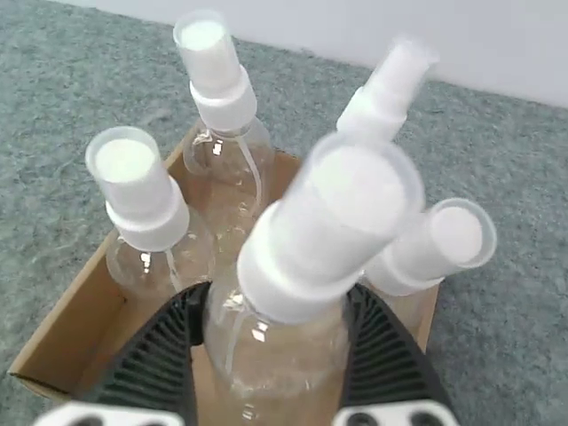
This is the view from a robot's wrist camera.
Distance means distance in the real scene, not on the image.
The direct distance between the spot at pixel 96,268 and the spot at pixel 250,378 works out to 15.0 cm.
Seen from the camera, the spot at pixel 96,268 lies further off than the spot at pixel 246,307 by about 11.9 cm.
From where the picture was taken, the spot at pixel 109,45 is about 42.8 cm away.
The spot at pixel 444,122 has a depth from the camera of 42.4 cm.
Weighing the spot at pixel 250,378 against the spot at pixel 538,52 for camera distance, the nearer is the spot at pixel 250,378.
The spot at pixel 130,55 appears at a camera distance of 42.4 cm.
